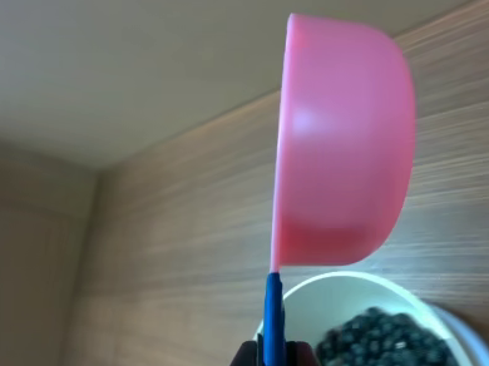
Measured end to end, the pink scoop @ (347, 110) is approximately 2.5 in.
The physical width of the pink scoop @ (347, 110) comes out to 1.3 in.
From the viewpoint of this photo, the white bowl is 10.9 in away.
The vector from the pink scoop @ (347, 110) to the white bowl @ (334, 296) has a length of 7.9 in.
